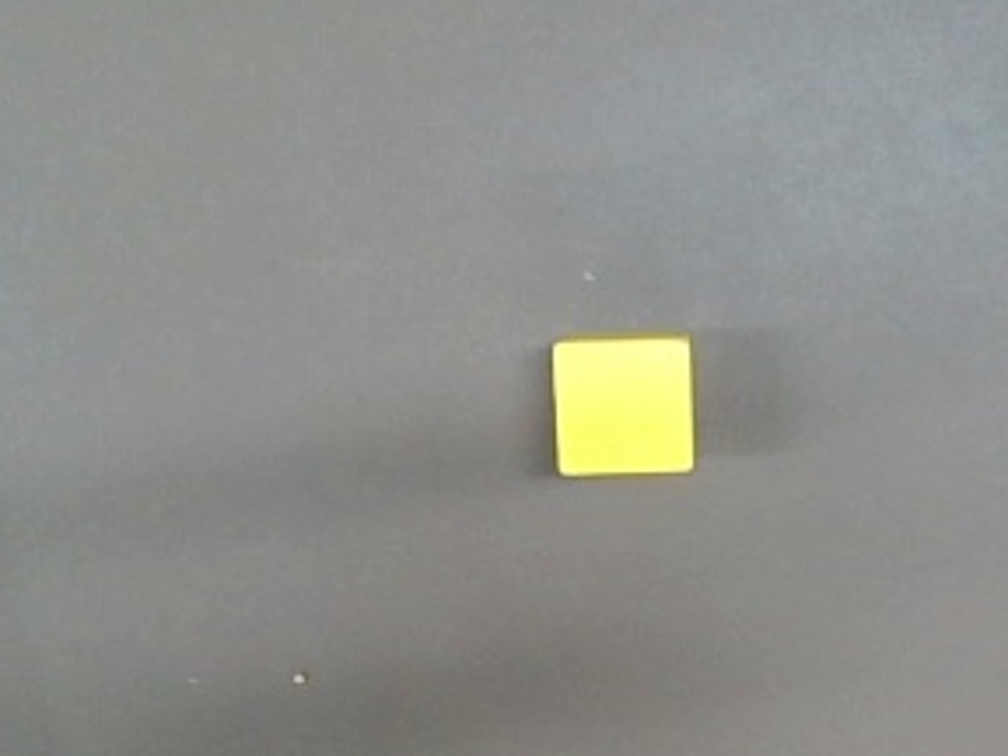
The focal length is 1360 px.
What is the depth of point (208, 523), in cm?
55.4
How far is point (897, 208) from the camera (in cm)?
52.7
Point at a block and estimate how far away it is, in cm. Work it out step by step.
Pixel: (617, 386)
Edges: (621, 336), (627, 472)
Span in the image = √((627 − 621)² + (472 − 336)²) = 136 px
Actual span ≈ 4.9 cm
Distance from the camera = focal length × actual span / span in the image = 1360 × 4.9 / 136 = 49.0 cm
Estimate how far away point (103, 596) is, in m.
0.561
